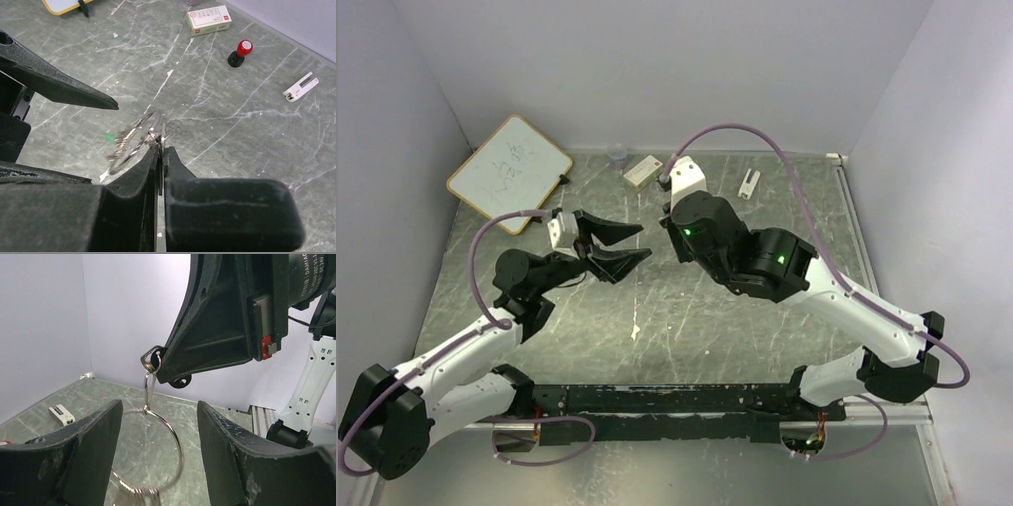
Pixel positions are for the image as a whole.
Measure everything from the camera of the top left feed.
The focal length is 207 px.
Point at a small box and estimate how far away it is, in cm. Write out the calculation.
Position in the image: (209, 19)
Endpoints: (188, 25), (229, 16)
Span in pixels = √((229 - 188)² + (25 - 16)²) = 42 px
True span ≈ 11.6 cm
Depth = focal length · true span / span in pixels = 207 · 11.6 / 42 = 57.2 cm
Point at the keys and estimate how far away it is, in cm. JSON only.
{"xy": [120, 149], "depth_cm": 47.9}
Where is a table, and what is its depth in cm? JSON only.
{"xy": [220, 121], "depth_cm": 52.5}
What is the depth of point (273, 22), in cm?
61.4
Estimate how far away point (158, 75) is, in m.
0.534
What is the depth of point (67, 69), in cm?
51.0
